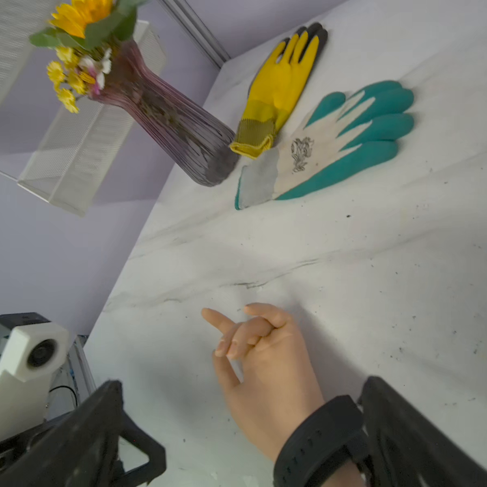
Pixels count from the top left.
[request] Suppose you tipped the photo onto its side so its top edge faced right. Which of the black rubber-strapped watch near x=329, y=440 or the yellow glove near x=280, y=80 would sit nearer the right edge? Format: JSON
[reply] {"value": "the yellow glove"}
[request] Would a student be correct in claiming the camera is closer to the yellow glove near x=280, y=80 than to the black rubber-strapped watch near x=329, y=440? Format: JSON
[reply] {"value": "no"}
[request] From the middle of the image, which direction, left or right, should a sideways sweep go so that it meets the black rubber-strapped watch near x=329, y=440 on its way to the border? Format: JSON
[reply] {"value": "right"}
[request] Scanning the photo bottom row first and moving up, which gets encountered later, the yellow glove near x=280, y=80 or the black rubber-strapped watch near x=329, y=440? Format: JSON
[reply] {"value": "the yellow glove"}
